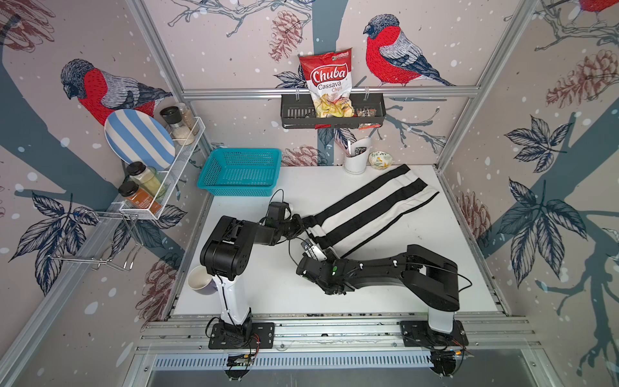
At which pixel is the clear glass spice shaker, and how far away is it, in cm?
(187, 116), 86.5 cm
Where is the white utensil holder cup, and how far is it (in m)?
(355, 163), 1.159 m
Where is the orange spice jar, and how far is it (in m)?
(130, 190), 0.599 m
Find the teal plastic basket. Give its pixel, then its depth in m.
(225, 172), 1.230 m
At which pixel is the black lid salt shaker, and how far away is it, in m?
(172, 115), 0.794 m
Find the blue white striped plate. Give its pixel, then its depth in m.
(137, 136), 0.729 m
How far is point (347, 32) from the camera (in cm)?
81.9
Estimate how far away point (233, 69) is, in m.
0.902
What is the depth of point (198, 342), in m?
0.745
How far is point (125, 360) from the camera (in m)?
0.696
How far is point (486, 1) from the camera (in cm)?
74.7
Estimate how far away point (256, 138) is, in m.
1.157
